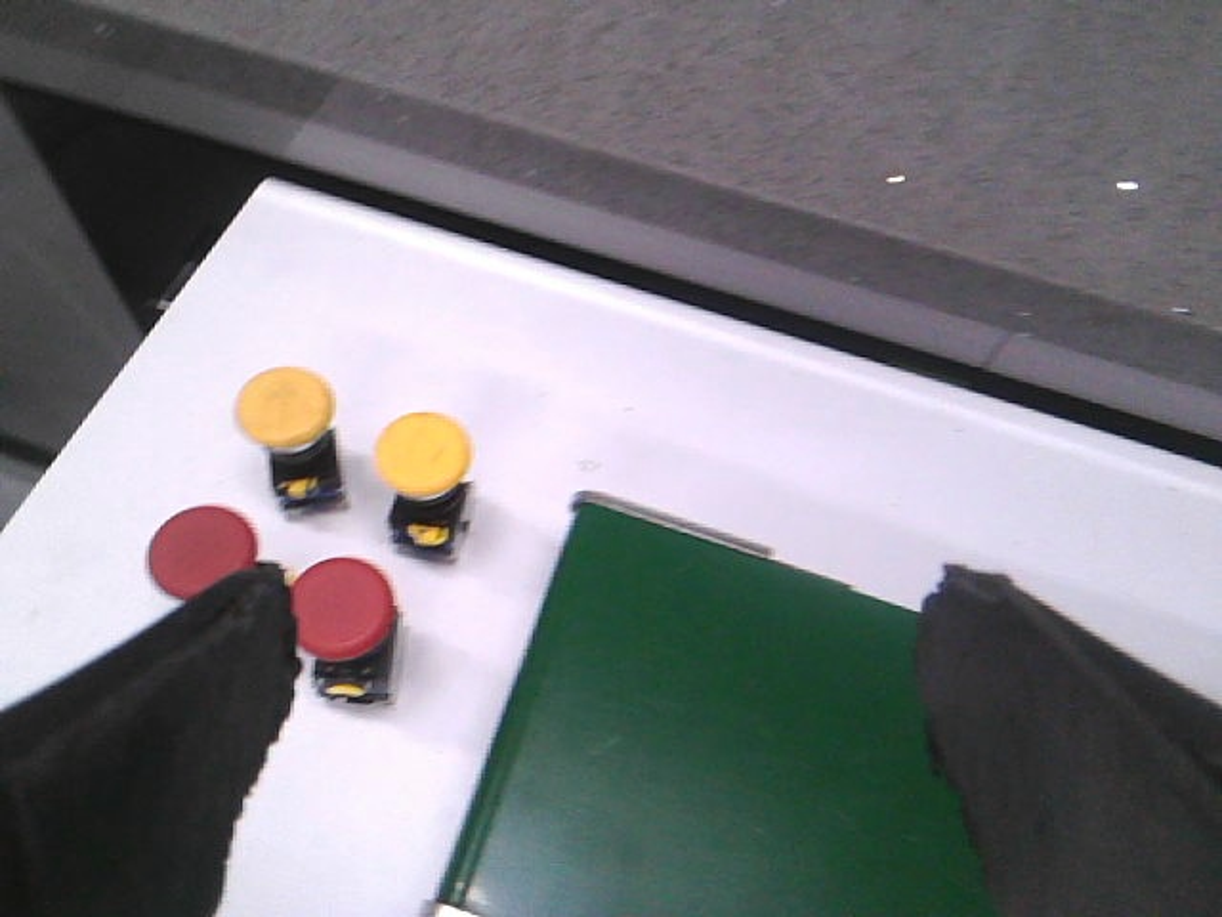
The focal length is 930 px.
Looking at the yellow button located at (x=287, y=405), how wide is it? (in m) Roughly is fine. Tell me briefly.
Answer:
Looks like 0.04 metres.
I want to know how far the yellow button located at (x=287, y=405) is from the camera. (in m) Roughly is fine. Answer in a sentence.
Answer:
The yellow button located at (x=287, y=405) sits about 0.37 metres away.
